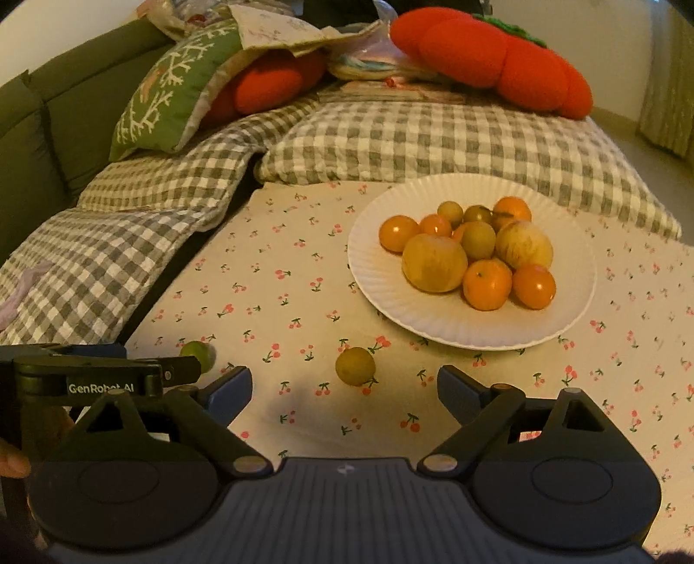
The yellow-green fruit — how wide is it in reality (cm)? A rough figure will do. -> 3
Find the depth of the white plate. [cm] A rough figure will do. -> 22
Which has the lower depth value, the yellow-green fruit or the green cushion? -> yellow-green fruit
